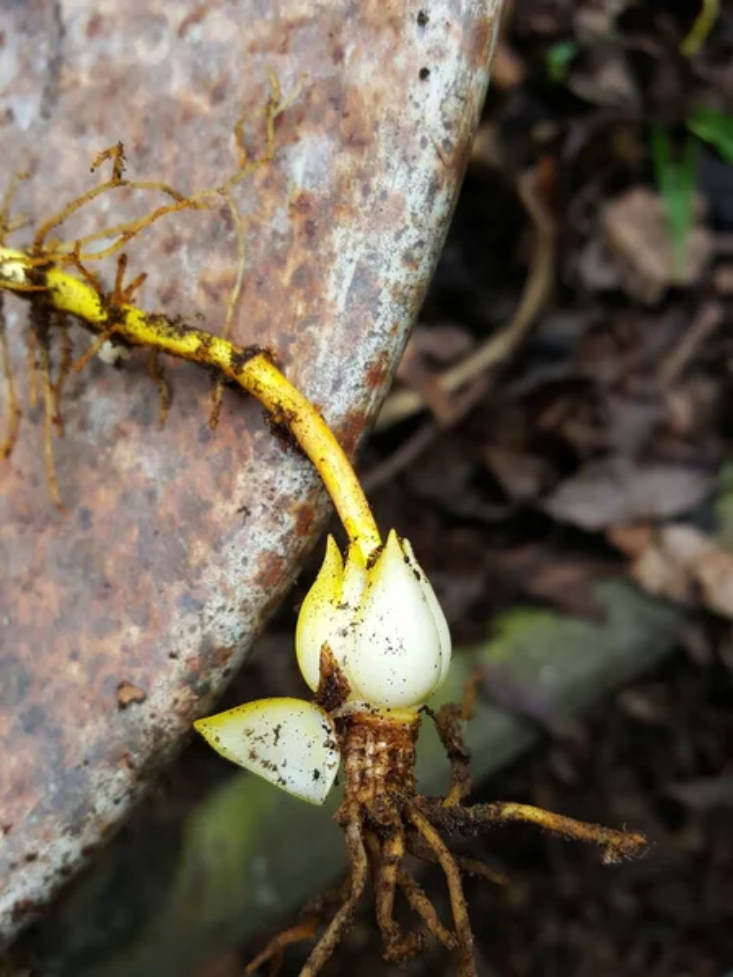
Comparing how far the pointed leaf sheath at [279, 744] and the green leaf at [676, 191] are from the camera, the nearer is the pointed leaf sheath.
The pointed leaf sheath at [279, 744] has a width of 0.015 m.
Width-wise, the white bud at [375, 626] comes in at 0.027 m.
